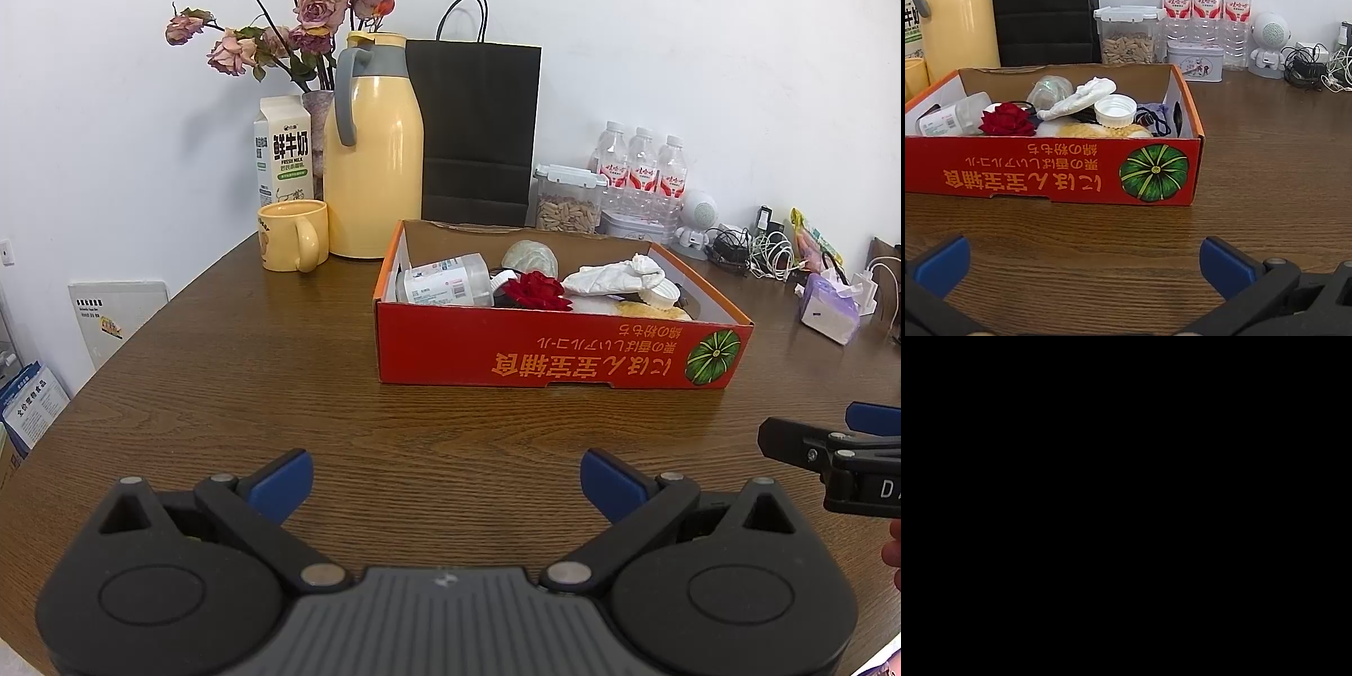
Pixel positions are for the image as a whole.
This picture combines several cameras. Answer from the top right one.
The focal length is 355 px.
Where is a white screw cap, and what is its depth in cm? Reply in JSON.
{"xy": [1115, 107], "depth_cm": 33.2}
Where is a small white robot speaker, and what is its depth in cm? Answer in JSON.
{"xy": [1268, 45], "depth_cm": 62.7}
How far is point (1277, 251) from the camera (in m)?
0.252
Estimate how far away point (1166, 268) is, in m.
0.249
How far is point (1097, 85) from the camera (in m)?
0.338
